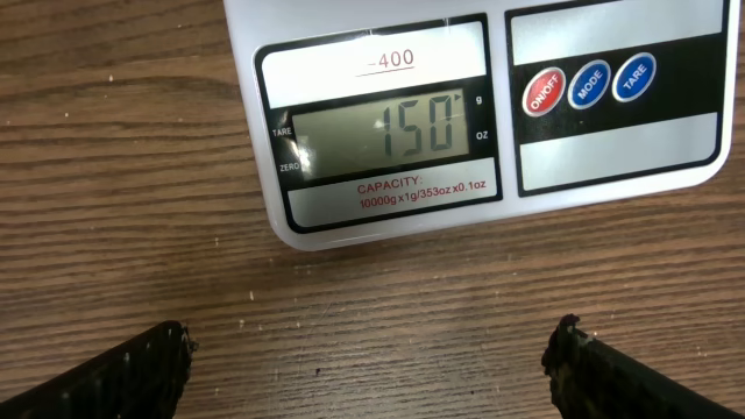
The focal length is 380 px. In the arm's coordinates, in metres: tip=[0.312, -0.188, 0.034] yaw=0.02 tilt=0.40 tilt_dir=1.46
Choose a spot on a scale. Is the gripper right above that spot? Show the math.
Scale: at (384, 215)
Spot straight below the gripper: (364, 297)
Error right in the picture ~ 0.006 m
Error up in the picture ~ 0.031 m
Picture right, in the arm's axes = (cos(yaw), sin(yaw)) = (cos(0.02), sin(0.02)) = (1.000, 0.020)
Picture up, in the arm's axes = (-sin(yaw), cos(yaw)) = (-0.020, 1.000)
Move = error right * picture right + error up * picture up = 0.006 * (1.000, 0.020) + 0.031 * (-0.020, 1.000) = (0.005, 0.031) m
Goal = tip + move = (0.312, -0.188) + (0.005, 0.031) = (0.317, -0.157) m
Length of the move = sqrt(0.005**2 + 0.031**2) = 0.031 m
Lined up (within 0.02 m)? 0.031 >= 0.02, so no
